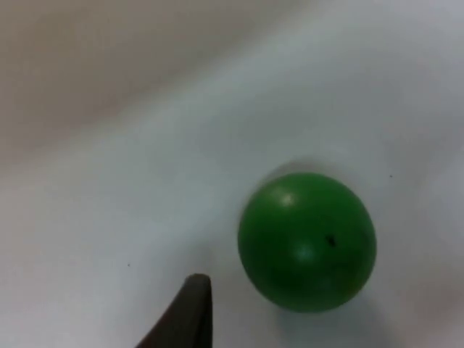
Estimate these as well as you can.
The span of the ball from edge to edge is 4.1 cm.
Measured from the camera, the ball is 12.3 cm away.
